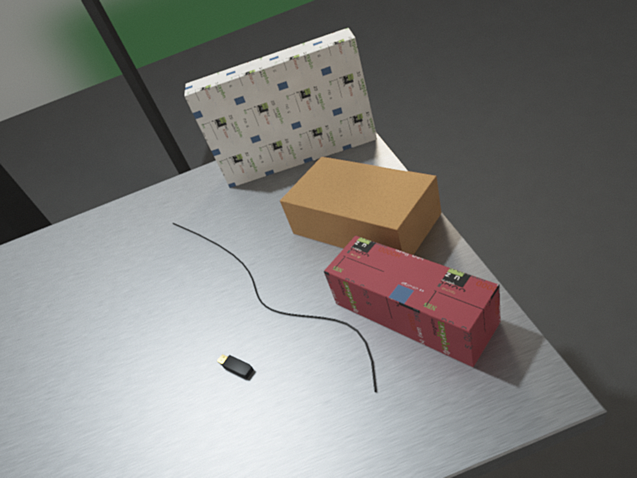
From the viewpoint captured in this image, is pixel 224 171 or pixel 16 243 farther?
pixel 16 243

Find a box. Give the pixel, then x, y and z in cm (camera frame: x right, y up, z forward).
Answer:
(363, 205), at (6.4, 4.8, 69.1)

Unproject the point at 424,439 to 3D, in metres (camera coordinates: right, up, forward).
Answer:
(0.110, -0.208, 0.503)

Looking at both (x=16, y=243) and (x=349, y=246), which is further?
(x=16, y=243)

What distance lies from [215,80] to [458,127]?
1.944 m

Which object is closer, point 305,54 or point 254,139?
point 305,54

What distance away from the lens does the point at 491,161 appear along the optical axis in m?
2.261

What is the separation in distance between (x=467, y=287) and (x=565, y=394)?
14.5cm

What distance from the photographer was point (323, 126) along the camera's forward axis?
90.4 centimetres

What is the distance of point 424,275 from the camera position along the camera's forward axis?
0.572m

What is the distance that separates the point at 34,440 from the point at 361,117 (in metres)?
0.720

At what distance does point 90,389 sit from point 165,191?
1.505 ft

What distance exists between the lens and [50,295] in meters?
0.859

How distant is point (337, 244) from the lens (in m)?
0.747

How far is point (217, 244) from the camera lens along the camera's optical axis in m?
0.832

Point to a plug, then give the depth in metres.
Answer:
(236, 366), 0.625 metres

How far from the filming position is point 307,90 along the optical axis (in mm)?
855

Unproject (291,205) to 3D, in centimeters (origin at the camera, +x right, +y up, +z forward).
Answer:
(-4.1, 5.2, 74.3)

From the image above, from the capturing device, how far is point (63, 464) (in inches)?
23.59
